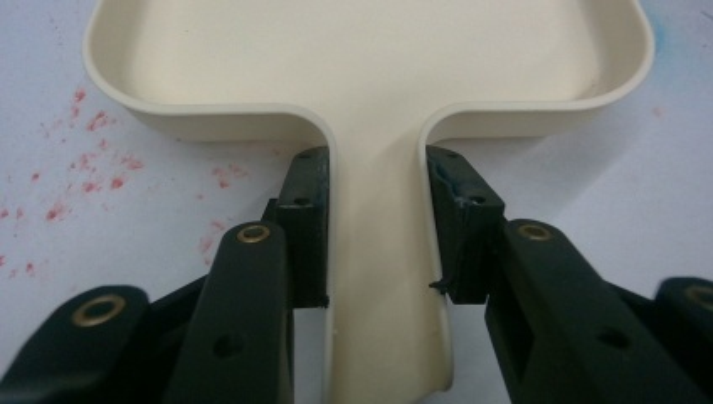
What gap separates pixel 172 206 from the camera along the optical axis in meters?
0.129

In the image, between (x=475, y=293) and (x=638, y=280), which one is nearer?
(x=475, y=293)

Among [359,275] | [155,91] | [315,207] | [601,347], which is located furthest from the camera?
[155,91]

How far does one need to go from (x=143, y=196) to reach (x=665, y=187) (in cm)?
18.4

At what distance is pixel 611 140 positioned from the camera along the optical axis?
0.131 m

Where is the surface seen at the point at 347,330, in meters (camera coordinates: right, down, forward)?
(-0.002, 0.034, 0.095)

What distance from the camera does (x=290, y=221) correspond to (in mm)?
77

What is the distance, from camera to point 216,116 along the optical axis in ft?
0.324

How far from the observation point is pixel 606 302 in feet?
0.181

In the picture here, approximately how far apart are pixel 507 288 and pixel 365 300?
0.039 m

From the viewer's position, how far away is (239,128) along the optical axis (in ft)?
0.351

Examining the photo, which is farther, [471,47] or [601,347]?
[471,47]

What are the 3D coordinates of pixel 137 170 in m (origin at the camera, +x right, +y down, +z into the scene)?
(-0.079, -0.011, 0.132)

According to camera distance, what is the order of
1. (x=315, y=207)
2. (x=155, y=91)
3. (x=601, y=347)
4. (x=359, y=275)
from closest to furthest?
(x=601, y=347), (x=315, y=207), (x=359, y=275), (x=155, y=91)

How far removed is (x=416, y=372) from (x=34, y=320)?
12.6 cm

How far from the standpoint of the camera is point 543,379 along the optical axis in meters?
0.056

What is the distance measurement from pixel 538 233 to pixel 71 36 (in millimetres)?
186

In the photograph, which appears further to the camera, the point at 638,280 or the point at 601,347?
the point at 638,280

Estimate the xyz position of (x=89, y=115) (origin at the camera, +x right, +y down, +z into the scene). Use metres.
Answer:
(-0.101, -0.033, 0.138)

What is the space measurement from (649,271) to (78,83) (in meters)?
0.219

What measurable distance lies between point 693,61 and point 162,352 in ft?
0.642

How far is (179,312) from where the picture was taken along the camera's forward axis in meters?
0.067

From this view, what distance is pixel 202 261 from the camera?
123 mm
